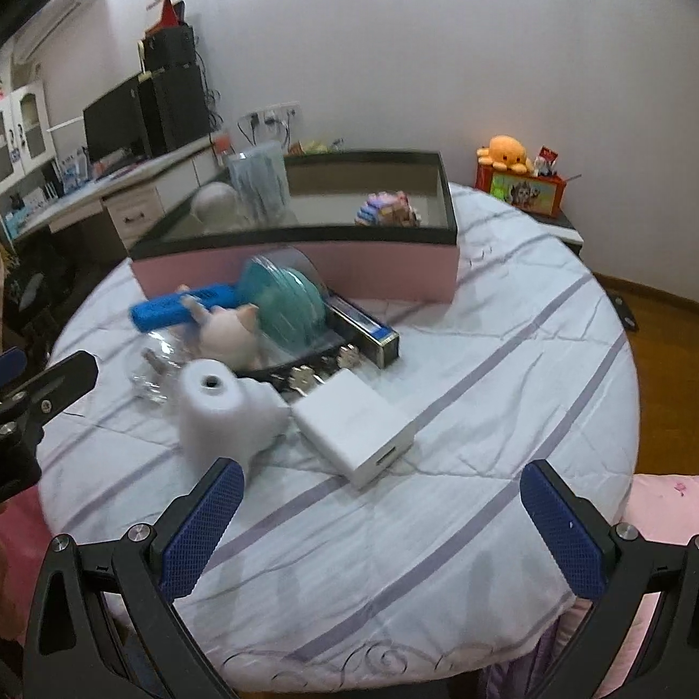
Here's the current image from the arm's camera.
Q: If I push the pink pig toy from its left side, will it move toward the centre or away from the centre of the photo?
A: toward the centre
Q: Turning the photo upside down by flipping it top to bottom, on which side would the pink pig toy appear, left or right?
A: left
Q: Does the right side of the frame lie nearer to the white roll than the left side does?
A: no
